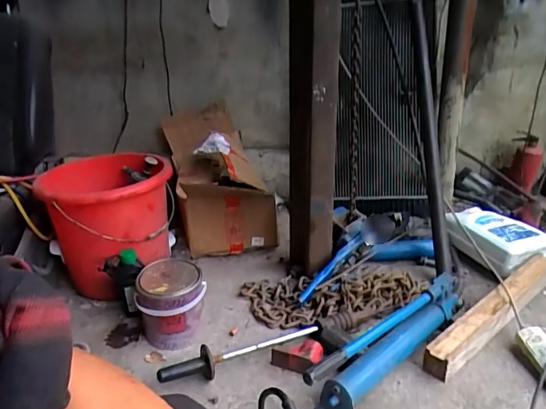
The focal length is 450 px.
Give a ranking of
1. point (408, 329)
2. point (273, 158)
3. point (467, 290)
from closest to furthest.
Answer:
point (408, 329) → point (467, 290) → point (273, 158)

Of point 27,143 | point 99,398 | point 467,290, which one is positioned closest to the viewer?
point 99,398

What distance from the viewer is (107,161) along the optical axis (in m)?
1.385

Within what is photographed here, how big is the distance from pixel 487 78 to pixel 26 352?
61.46 inches

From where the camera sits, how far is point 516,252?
4.072 feet

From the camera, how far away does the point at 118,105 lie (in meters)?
1.681

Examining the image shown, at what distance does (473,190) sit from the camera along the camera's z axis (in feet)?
5.806

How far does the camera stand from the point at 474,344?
1008mm

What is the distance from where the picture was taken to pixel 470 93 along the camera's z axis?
4.857 feet

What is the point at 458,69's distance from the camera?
4.249 ft

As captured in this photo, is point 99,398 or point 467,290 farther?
point 467,290

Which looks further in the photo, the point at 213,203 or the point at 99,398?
the point at 213,203

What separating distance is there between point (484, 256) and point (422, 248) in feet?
0.542

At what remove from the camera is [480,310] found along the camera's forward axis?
42.16 inches

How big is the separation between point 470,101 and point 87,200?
1.230 metres

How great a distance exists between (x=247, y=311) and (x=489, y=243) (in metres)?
0.697

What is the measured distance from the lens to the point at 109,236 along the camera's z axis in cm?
113.1

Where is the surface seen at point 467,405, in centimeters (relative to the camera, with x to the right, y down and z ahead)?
(38.6, 40.1, 91.8)

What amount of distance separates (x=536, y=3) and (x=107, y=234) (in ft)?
4.356

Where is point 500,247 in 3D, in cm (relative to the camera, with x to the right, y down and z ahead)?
(61.8, 11.7, 126.1)

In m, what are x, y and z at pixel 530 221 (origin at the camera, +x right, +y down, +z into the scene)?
(0.765, 0.051, 1.381)

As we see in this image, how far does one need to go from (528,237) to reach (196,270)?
35.76 inches

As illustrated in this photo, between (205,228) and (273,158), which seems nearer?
(205,228)
